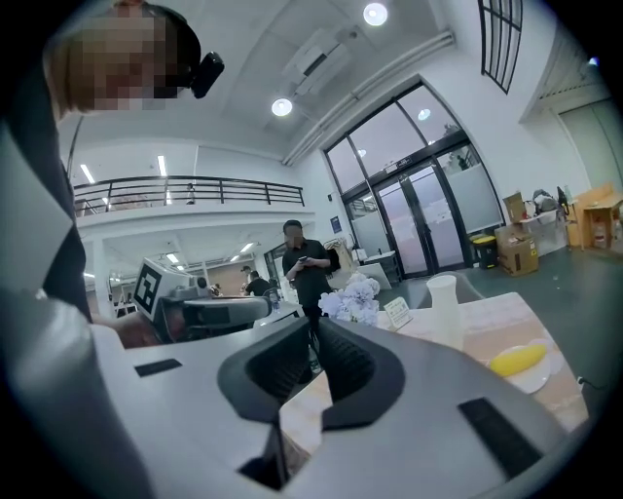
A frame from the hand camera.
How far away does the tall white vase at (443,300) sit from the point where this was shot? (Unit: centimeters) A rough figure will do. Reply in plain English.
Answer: Seen from the camera, the tall white vase at (443,300) lies at a depth of 29 cm.
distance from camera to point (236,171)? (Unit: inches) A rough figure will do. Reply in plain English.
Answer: Relative to the camera, point (236,171) sits at a depth of 144 in.
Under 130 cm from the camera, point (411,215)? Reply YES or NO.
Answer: NO
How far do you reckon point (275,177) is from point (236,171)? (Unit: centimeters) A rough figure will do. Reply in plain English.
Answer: The real-world distance between point (275,177) and point (236,171) is approximately 131 cm.
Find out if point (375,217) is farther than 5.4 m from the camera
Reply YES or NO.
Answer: NO
